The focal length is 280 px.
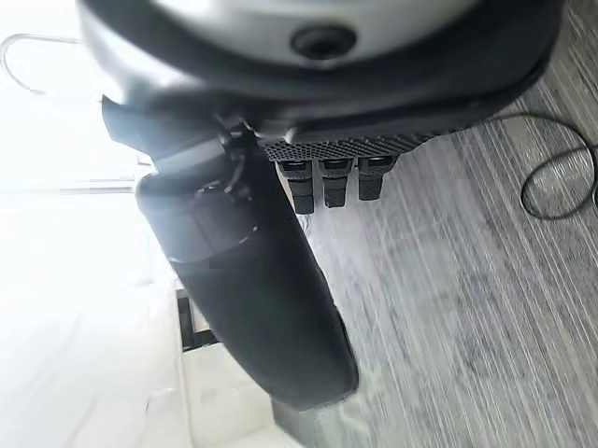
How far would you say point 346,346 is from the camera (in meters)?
0.085

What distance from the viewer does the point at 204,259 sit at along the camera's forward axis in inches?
2.50

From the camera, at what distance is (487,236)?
731 millimetres

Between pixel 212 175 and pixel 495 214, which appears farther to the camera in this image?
pixel 495 214

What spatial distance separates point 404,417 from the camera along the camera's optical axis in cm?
97.6

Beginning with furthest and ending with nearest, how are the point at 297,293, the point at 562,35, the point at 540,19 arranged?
the point at 562,35, the point at 297,293, the point at 540,19

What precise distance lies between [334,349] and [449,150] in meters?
0.909

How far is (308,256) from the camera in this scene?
7.5cm

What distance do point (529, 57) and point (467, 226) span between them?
0.845m

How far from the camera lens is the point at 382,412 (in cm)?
106.8

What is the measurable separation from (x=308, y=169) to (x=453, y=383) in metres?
0.947

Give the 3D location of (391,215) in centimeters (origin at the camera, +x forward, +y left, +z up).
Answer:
(103.6, -34.7, 6.8)

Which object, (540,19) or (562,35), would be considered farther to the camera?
(562,35)

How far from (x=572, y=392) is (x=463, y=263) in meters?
0.346

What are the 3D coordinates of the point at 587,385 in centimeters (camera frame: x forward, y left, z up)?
(54.6, -58.0, -30.5)

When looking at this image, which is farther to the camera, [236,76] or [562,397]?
[562,397]

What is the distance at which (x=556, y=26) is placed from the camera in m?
0.049

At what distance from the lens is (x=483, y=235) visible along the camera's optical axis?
73.9 cm

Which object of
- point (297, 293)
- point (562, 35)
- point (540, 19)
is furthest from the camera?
point (562, 35)

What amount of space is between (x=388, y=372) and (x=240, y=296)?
115.9 centimetres

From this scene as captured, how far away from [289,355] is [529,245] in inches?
30.72

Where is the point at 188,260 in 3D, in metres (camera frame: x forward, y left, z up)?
(0.064, 0.025, -0.006)

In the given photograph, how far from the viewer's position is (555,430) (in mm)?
591
